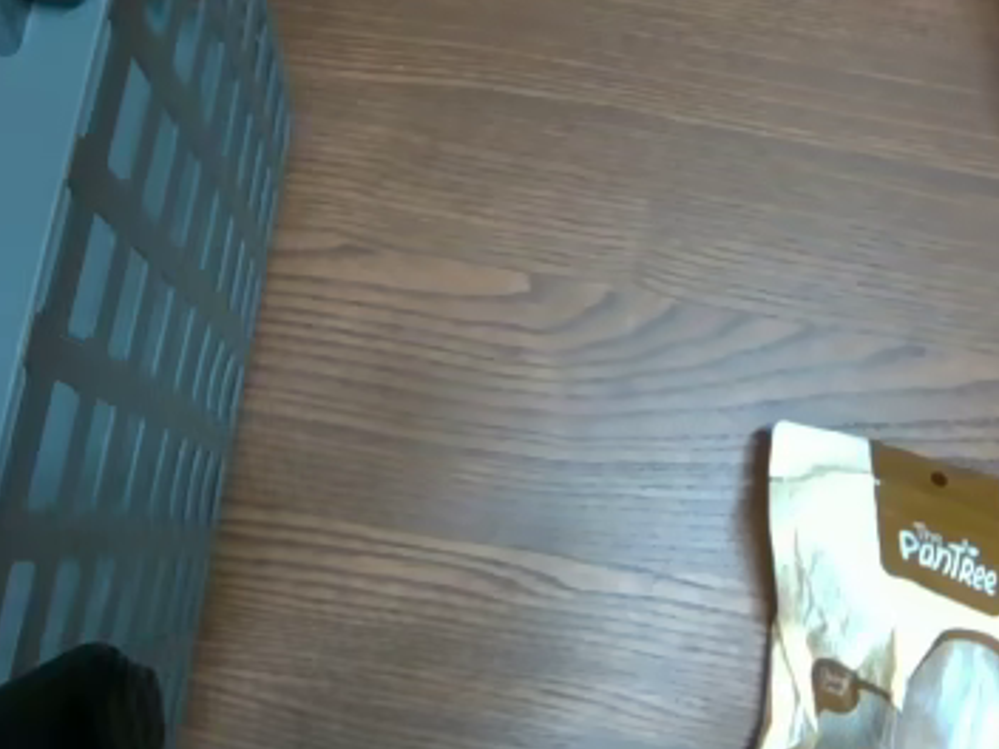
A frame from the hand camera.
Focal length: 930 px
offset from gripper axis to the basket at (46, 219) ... Left: 9.1 cm and up: 2.8 cm
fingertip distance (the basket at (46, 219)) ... 12.4 cm
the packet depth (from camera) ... 37.1 cm
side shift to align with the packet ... Right: 13.7 cm
